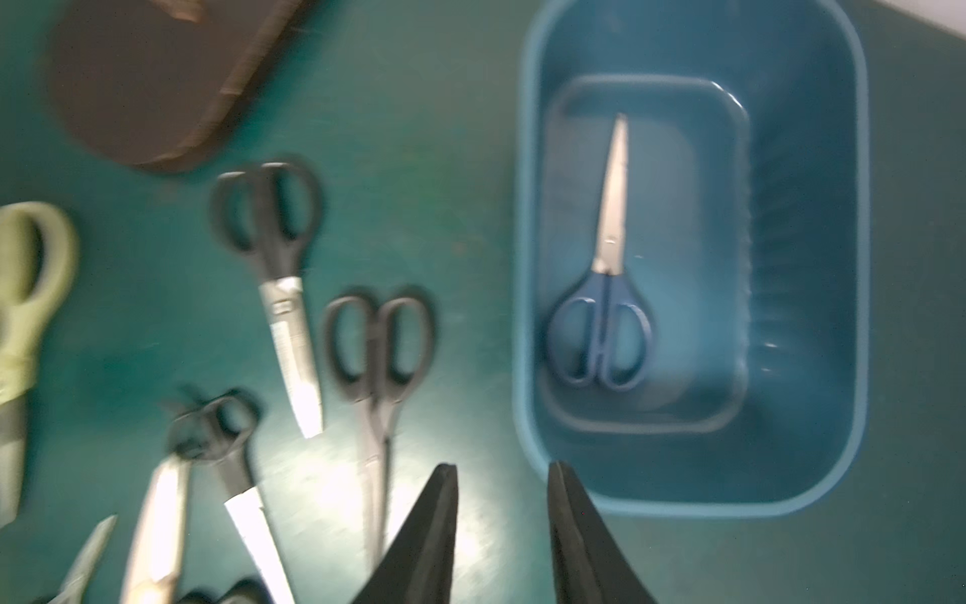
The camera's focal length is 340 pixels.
1. how far up or down should you move the gripper, in its own frame, to line up on the slim dark-handled scissors at <273, 252>? Reply in plain English.
On the wrist cam picture, the slim dark-handled scissors at <273, 252> is away from where the fingers aim, vertically, by 1.3 cm up.
2. How far would the fingers have to move in a straight line to touch the blue storage box at <736, 80>? Reply in plain English.
The distance separating the blue storage box at <736, 80> from the fingertips is 25.6 cm.
3. How far should I advance the hand so its fingertips are level with the slim dark-handled scissors at <273, 252>? Reply in plain English.
Looking down the gripper's axis, the fingertips are behind the slim dark-handled scissors at <273, 252> by 15.1 cm.
4. Which direction and how far sideways to align the fingertips with the slim dark-handled scissors at <273, 252>? Reply in plain English.
In the left-right direction, the slim dark-handled scissors at <273, 252> is displaced from the claw by 14.6 cm left.
